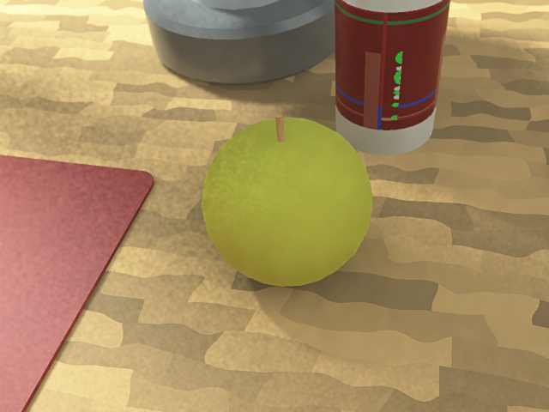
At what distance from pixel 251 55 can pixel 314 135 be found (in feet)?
0.424

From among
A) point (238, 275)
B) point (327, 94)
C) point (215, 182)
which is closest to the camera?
point (215, 182)

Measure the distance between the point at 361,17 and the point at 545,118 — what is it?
11.8 centimetres

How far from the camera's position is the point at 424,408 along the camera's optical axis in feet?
0.623

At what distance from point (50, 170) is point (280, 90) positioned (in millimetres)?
129

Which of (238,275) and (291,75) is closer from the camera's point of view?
(238,275)

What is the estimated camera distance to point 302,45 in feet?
1.057

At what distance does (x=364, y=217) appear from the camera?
20.5cm

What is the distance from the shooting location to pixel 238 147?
0.204 m

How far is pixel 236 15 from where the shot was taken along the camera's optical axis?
0.320 meters

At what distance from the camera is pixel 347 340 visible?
21.0 centimetres

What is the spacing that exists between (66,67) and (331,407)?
0.897 feet

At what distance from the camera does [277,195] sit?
0.623 ft

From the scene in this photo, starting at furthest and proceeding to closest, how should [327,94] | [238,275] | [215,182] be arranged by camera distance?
[327,94] → [238,275] → [215,182]

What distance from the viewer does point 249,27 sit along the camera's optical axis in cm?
30.9

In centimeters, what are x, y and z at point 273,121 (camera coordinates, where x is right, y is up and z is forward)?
(0.0, 3.1, 21.2)

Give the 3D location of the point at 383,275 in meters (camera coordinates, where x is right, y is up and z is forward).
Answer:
(0.043, -0.027, 0.230)

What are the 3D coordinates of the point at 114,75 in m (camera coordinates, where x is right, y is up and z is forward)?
(-0.097, 0.079, 0.353)

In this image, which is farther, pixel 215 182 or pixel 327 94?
pixel 327 94

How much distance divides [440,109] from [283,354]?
0.162 m

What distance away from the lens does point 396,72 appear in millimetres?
248

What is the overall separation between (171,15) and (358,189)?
18.2 centimetres
